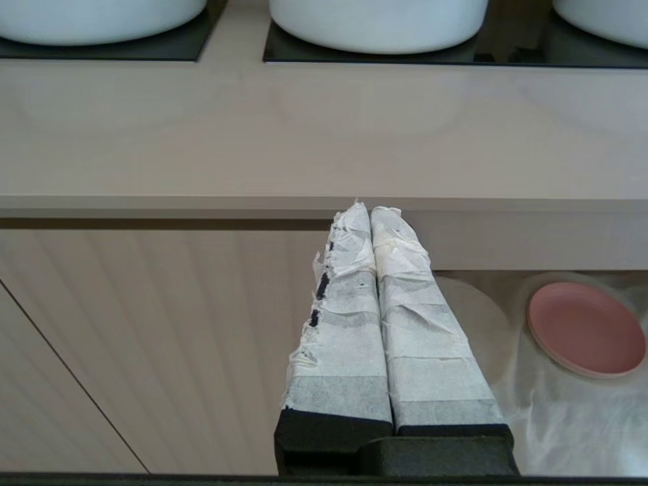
Report the depth value at the surface at (595,347). (in centimeters) Format: JSON
=> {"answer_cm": 75.8}
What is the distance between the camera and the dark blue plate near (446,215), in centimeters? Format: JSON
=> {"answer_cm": null}
Length of the straight line joining the surface at (125,134) and the surface at (569,107), in centimeters? Format: JSON
=> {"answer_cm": 47.9}
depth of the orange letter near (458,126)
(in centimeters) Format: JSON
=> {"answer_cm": null}
